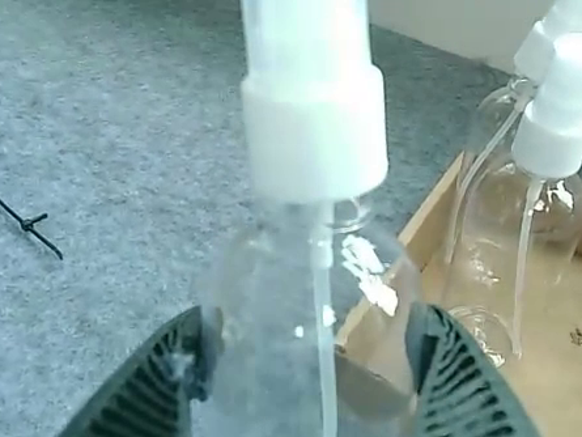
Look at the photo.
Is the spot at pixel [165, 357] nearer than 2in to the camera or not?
nope
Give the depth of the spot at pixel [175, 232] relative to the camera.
31.4cm
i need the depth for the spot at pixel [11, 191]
33.9cm
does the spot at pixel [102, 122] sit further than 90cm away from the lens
nope
